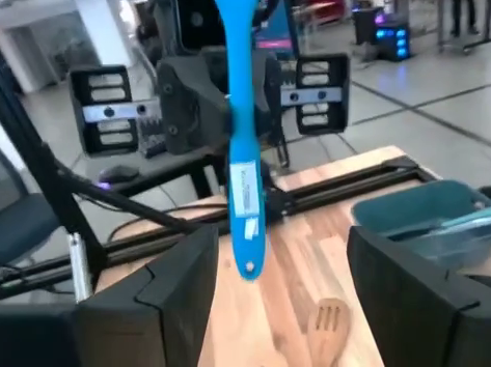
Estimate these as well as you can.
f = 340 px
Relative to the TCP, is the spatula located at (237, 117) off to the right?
no
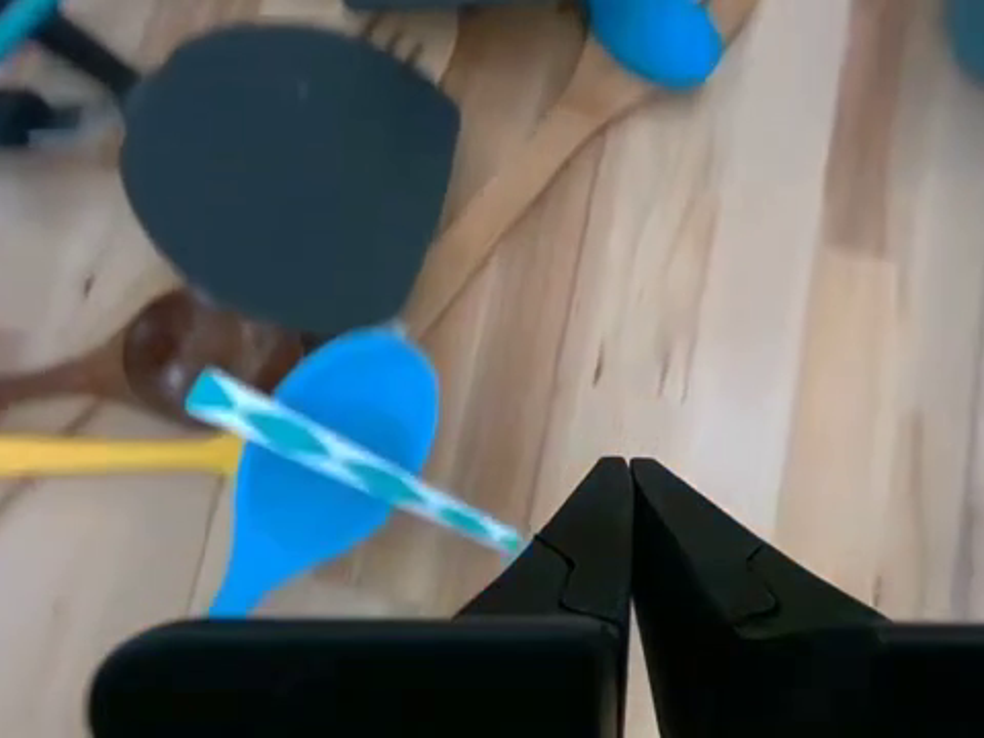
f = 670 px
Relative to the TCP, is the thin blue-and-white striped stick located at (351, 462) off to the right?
no
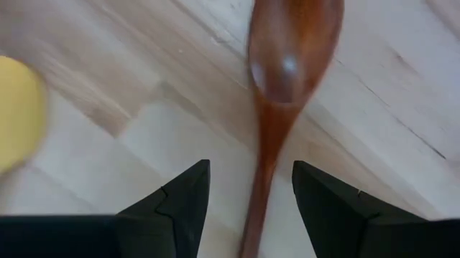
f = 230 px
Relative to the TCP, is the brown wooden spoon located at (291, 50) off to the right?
yes
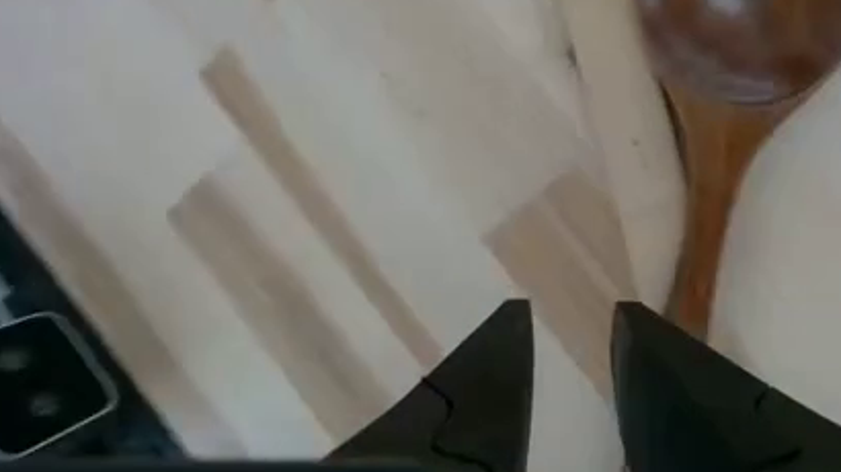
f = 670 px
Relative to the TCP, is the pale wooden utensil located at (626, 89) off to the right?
yes
